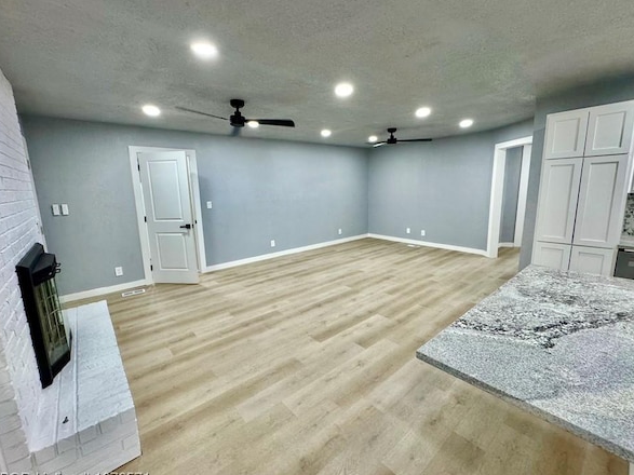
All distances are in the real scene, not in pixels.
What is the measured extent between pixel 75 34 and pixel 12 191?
3.50ft

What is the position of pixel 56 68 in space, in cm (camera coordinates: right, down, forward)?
(-199, -129, 200)

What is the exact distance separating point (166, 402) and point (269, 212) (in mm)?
3915

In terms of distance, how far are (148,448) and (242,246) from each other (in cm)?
376

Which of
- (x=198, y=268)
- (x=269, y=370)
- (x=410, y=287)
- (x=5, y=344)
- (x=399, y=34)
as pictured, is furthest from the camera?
(x=198, y=268)

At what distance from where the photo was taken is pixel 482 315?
4.06 ft

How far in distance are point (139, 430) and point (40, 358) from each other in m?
0.73

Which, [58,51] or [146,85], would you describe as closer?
[58,51]

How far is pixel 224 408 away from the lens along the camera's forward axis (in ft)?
6.01

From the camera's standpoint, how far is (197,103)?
2.89m

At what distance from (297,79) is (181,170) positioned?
2408 mm

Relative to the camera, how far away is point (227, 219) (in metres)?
4.88

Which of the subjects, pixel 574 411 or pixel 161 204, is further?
pixel 161 204

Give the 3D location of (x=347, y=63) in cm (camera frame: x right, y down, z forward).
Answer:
(22, -135, 211)

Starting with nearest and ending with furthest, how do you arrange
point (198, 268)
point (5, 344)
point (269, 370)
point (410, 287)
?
point (5, 344)
point (269, 370)
point (410, 287)
point (198, 268)

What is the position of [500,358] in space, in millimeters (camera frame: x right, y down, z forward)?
(602, 400, 934)

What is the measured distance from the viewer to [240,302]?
3.47 metres

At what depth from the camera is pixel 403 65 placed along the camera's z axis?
2.18 m

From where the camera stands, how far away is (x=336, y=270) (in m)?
4.72

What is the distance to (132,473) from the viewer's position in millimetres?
1434

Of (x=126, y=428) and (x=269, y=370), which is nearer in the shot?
(x=126, y=428)

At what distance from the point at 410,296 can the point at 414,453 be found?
219cm

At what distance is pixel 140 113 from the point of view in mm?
3210
